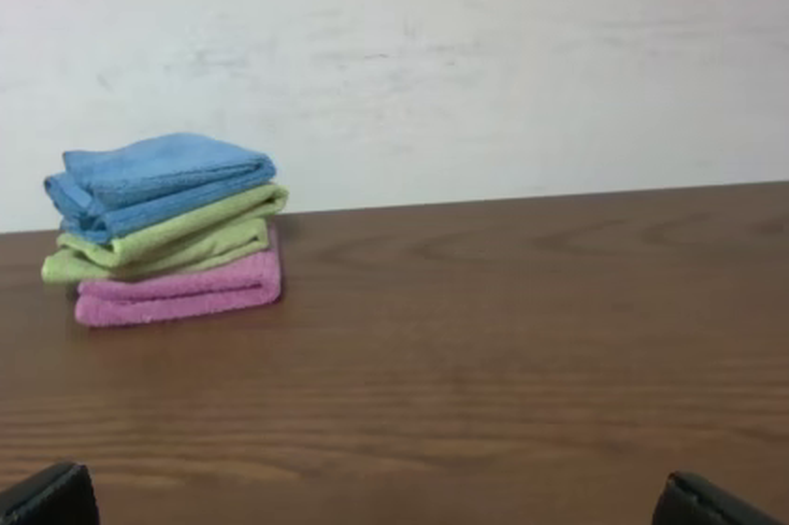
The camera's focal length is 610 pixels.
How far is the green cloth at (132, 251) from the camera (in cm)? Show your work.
Physical size: about 18.0 cm
Endpoints: (41, 274), (265, 219)
Size in pixels = sqrt((265 - 41)^2 + (274 - 219)^2) = 231 px
Distance from the camera = focal length * physical size / size in pixels = 610 * 18.0 / 231 = 47.5 cm
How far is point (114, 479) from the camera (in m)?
0.330
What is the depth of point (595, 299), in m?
0.454
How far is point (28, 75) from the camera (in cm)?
61.0
